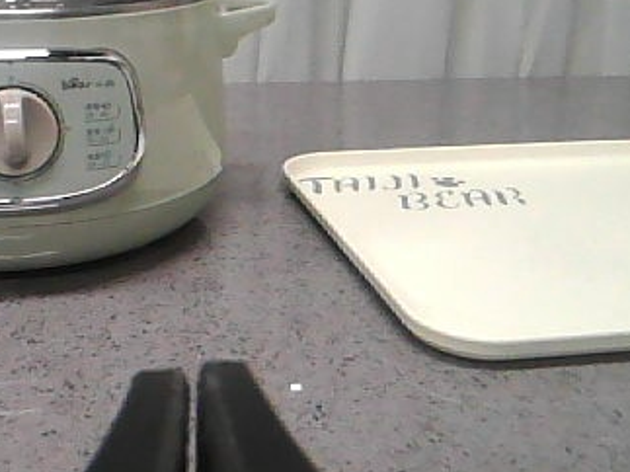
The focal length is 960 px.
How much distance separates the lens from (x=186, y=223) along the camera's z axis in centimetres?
55.3

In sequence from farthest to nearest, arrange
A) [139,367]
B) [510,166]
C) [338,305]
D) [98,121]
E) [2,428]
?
[510,166]
[338,305]
[98,121]
[139,367]
[2,428]

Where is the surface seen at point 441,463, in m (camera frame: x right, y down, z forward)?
(0.043, 0.079, 0.353)

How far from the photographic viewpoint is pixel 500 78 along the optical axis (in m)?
0.977

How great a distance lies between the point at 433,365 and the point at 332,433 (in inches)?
2.75

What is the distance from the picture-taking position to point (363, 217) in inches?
22.50

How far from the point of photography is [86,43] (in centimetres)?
42.1

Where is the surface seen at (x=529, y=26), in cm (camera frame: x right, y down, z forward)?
(20.7, -20.6, 97.5)

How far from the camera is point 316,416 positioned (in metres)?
0.374

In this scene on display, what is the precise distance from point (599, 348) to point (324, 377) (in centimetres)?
11.8

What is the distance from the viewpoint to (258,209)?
22.95 inches

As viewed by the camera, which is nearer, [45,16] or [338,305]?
[45,16]

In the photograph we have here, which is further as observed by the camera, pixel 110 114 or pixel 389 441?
pixel 110 114

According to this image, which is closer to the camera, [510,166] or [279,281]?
[279,281]

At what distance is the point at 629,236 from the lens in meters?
0.559

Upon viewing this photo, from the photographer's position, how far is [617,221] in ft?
1.913

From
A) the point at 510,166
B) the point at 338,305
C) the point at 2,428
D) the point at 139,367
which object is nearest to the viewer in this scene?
the point at 2,428

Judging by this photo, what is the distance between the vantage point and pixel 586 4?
0.995m

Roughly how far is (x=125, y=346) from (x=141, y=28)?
147mm

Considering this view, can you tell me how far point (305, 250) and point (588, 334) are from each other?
15.8cm

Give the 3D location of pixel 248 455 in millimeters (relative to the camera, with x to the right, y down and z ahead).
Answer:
(-6, 21, 94)

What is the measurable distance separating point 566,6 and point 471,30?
0.302ft

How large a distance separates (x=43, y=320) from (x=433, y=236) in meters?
0.223
